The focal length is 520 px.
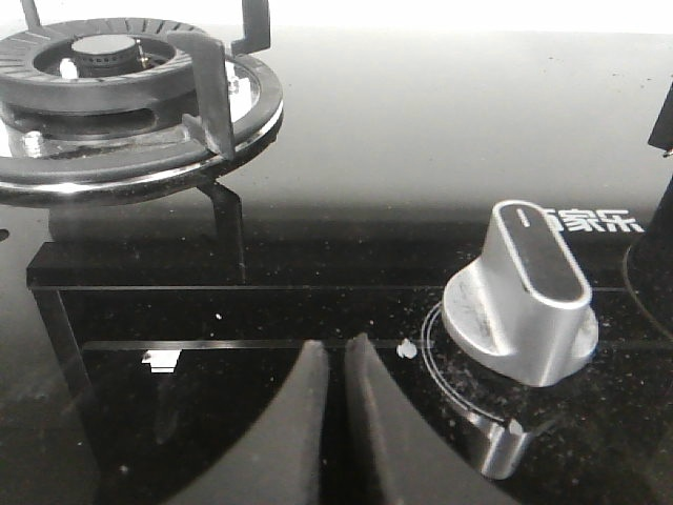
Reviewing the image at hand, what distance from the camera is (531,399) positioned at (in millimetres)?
148

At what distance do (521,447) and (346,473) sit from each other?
57mm

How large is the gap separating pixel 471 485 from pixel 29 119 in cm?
26.7

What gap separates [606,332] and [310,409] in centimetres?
12.7

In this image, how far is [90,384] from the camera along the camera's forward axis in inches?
5.94

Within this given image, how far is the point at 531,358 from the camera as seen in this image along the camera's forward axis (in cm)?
13.5

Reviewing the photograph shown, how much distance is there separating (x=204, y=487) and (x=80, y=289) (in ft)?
0.469

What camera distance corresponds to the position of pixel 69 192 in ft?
0.754

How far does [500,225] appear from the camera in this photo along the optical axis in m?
0.149

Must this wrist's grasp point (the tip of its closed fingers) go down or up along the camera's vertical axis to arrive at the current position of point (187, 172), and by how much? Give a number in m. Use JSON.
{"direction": "up", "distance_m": 0.061}

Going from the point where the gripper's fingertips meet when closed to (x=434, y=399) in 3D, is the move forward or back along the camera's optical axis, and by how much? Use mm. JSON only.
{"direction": "forward", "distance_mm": 31}

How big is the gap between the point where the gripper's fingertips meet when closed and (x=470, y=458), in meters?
0.045

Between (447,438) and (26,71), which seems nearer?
(447,438)

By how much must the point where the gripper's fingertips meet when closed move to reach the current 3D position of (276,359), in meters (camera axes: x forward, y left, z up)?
(0.043, 0.018, -0.006)

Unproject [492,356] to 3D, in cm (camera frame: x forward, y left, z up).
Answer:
(14.1, -4.2, -3.4)

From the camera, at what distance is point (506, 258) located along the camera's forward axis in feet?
0.465

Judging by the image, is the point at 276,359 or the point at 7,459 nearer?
the point at 7,459

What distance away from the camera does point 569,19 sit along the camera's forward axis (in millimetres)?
541

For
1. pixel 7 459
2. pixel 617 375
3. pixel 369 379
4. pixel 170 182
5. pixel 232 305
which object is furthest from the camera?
pixel 170 182

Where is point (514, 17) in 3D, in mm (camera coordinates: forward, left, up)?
(534, -182, 218)

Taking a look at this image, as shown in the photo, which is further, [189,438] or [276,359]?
[276,359]

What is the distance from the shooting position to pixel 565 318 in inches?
4.96

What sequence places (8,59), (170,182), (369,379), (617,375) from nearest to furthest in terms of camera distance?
(369,379) → (617,375) → (170,182) → (8,59)

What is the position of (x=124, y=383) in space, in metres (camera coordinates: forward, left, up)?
(0.152, 0.062, -0.044)

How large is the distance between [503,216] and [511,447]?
0.206ft

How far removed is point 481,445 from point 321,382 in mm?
67

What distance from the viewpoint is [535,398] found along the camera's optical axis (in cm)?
14.8
